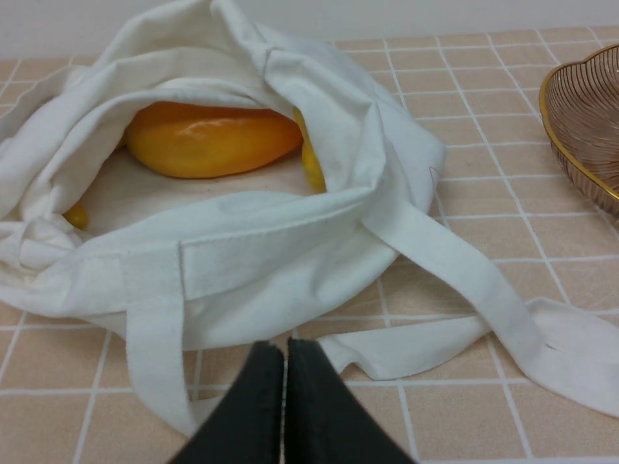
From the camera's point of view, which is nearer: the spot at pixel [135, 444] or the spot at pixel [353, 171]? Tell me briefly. The spot at pixel [135, 444] is closer.
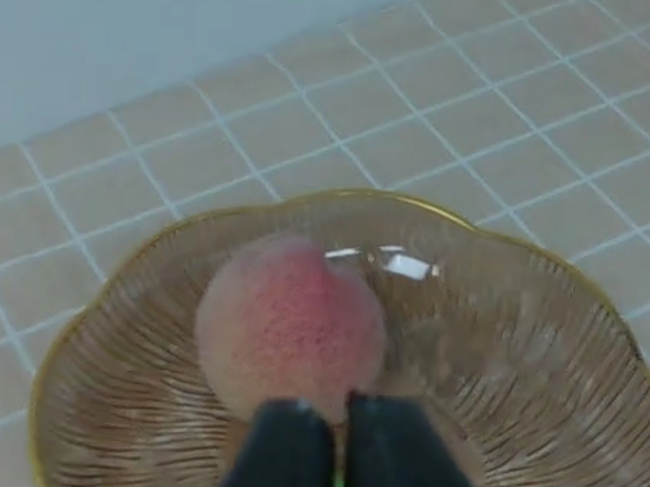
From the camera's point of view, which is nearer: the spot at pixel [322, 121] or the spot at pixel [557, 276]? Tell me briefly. The spot at pixel [557, 276] is closer.
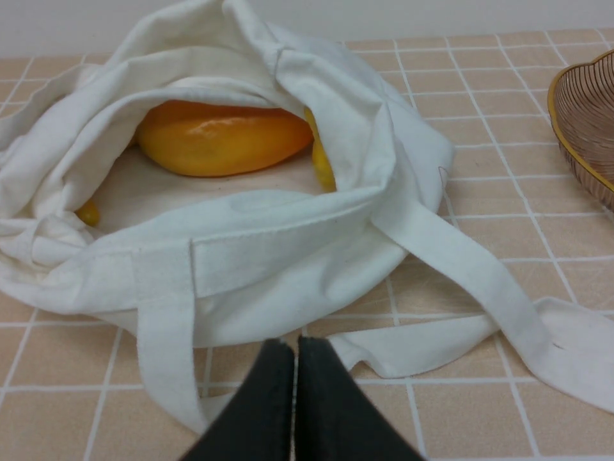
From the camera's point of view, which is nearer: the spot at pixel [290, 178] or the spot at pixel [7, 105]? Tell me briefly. The spot at pixel [290, 178] is closer.
